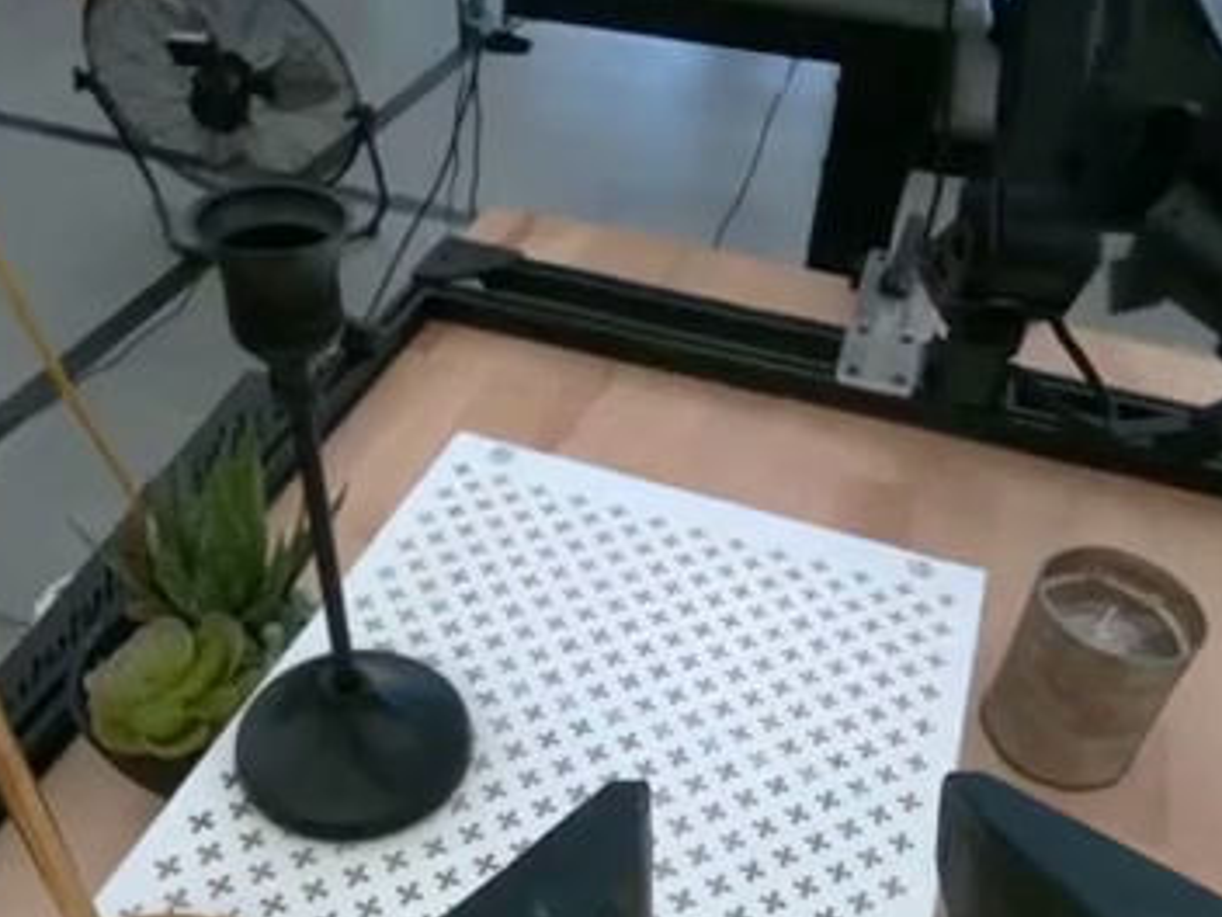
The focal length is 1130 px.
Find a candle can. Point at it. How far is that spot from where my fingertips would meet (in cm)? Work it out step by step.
Where the fingertips would meet: pixel (786, 814), depth ≈ 11.0 cm
Candle can: pixel (1109, 637), depth ≈ 50.1 cm
Forward = object depth - fingertip depth = 50.1 - 11.0 = 39.1 cm
Right of the fingertips ≈ 18.0 cm
Down from the fingertips ≈ -1.0 cm
Straight-line distance = √(forward² + right² + down²) = √(39.1² + 18.0² + (-1.0)²) = 43.1 cm
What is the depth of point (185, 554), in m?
0.44
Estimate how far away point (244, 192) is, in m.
0.23
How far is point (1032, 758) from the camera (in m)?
0.53
